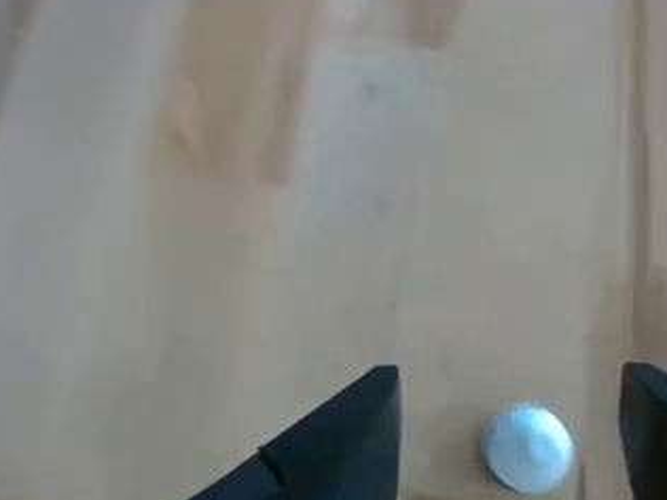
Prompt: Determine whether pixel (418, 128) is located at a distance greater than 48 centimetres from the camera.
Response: No.

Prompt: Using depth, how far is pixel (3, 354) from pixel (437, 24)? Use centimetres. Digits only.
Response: 15.2

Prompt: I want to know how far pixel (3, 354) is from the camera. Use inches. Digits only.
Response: 7.7

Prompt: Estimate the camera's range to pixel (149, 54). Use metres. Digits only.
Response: 0.219

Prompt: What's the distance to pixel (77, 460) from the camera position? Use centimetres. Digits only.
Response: 18.5

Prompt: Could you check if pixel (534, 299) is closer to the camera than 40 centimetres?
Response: Yes.

